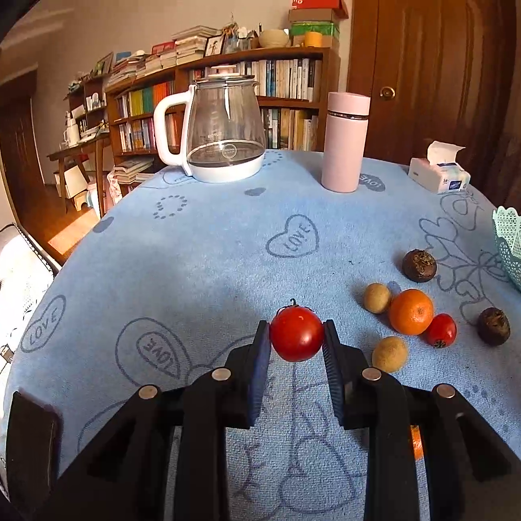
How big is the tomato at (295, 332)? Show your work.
Real size ≈ 2.7 cm
Endpoints: (276, 313), (316, 353)
Size in the image = √((316 - 276)² + (353 - 313)²) = 57 px
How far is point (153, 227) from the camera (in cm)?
27.4
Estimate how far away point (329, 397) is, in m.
0.150
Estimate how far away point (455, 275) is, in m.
0.251
